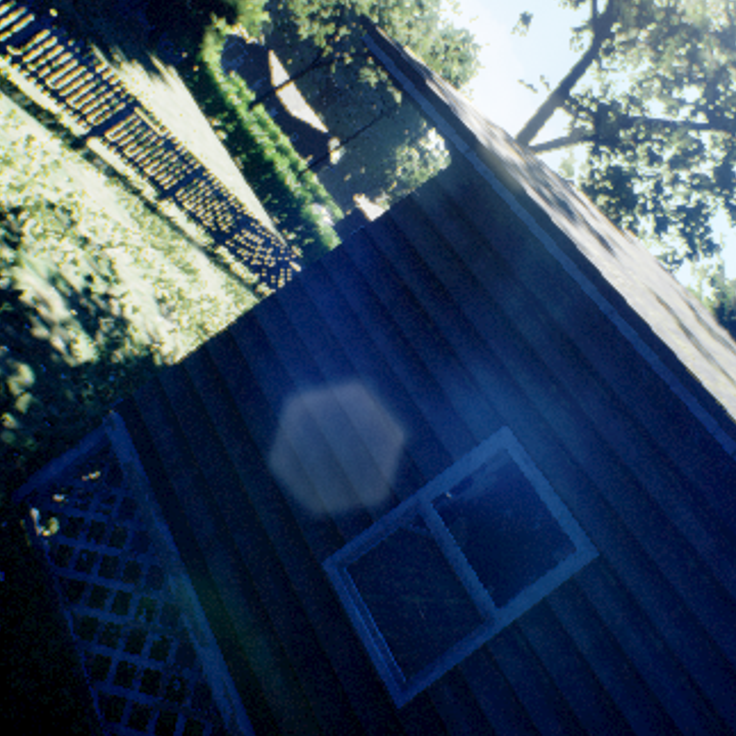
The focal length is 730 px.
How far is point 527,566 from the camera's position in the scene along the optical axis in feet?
47.4

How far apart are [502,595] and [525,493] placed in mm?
1949

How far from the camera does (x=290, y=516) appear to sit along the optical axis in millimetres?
5536

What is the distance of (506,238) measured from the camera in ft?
18.3

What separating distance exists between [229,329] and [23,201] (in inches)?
228

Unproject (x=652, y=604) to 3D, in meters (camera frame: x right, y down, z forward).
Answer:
(1.77, 1.43, 4.54)

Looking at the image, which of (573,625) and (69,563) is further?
(69,563)

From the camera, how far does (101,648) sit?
584 cm

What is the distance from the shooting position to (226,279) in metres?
18.5

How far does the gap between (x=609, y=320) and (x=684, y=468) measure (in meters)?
1.41

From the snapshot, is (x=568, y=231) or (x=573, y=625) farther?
(x=573, y=625)

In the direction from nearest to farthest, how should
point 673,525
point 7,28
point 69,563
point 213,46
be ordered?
1. point 673,525
2. point 69,563
3. point 7,28
4. point 213,46

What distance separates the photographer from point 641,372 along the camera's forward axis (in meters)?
4.73

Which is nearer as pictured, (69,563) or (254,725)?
(254,725)

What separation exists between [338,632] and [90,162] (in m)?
12.1

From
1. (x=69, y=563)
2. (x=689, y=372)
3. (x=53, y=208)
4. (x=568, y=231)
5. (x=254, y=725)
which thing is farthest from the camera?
(x=53, y=208)

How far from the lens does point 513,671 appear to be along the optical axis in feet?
15.5

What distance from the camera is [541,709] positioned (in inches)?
182

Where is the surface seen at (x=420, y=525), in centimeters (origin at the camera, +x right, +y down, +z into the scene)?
(105, 281, 1391)

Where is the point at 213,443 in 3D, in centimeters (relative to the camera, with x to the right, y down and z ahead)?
(-116, 54, 593)

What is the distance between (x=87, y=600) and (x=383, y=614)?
4.25 m

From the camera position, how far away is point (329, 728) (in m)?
5.03

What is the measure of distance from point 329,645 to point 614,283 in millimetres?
3049
